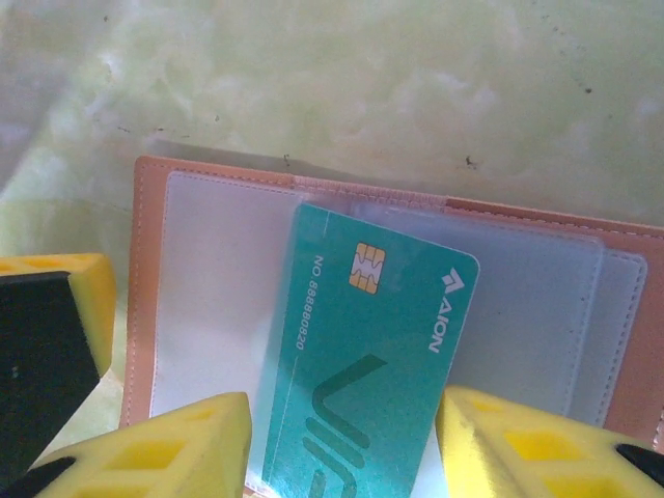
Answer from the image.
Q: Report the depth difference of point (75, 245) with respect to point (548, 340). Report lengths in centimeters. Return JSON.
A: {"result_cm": 5.8}
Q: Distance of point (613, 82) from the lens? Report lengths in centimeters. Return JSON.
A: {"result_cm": 9.2}
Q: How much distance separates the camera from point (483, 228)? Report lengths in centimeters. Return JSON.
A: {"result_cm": 10.5}
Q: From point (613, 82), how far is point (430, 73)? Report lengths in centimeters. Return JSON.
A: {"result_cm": 4.2}
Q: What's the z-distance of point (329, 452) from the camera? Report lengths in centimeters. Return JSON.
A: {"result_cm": 10.2}
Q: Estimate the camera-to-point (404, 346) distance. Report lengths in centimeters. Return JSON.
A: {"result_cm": 9.1}
